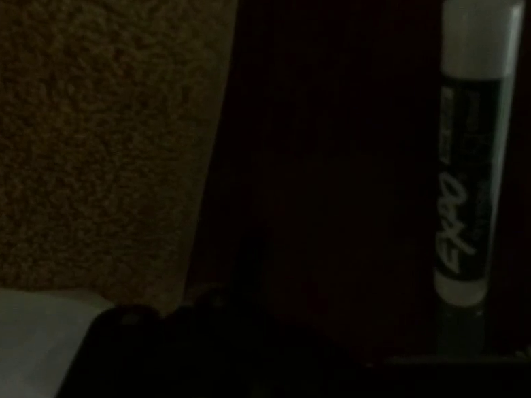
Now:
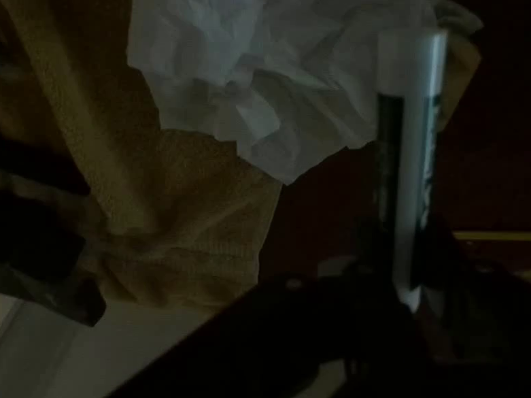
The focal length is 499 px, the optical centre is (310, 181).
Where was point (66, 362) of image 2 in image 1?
out of view
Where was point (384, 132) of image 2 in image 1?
moved
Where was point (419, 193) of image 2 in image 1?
moved
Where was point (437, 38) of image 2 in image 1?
moved
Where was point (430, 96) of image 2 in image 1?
moved
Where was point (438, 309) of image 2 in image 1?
on the gripper
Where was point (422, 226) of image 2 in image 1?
on the gripper
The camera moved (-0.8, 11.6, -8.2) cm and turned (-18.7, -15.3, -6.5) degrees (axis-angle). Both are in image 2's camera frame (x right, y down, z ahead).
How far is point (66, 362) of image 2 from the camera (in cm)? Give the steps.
Same point in image 1: out of view, so can't triangulate
Estimated depth ≈ 181.8 cm
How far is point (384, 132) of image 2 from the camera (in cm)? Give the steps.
Same point in image 1: it moved, so can't triangulate
Estimated depth ≈ 14.3 cm
